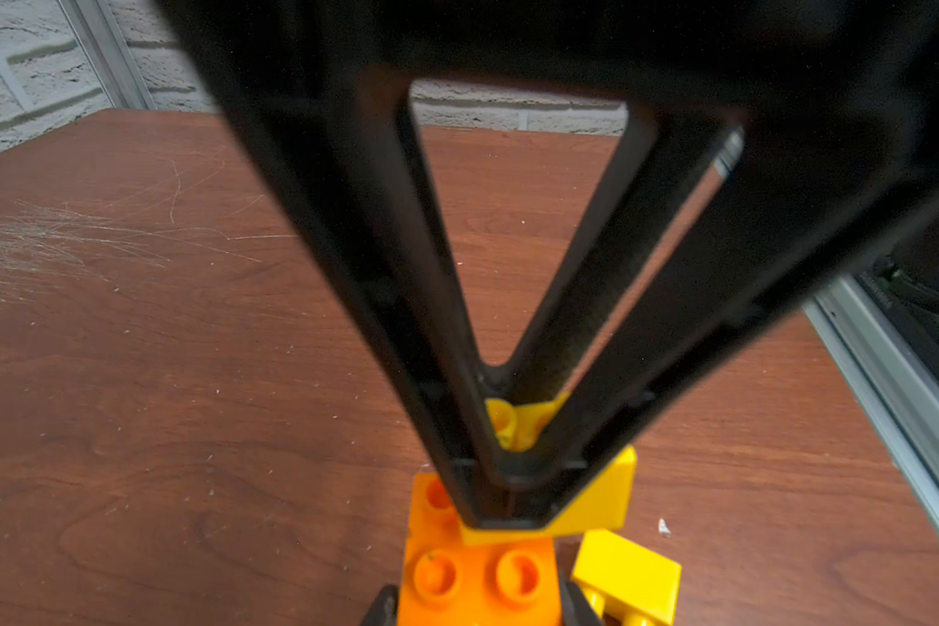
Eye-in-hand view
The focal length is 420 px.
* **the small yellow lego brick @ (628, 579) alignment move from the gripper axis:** 1.8 inches to the right, 1.2 inches down.
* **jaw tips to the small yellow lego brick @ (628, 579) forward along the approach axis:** 1.0 inches.
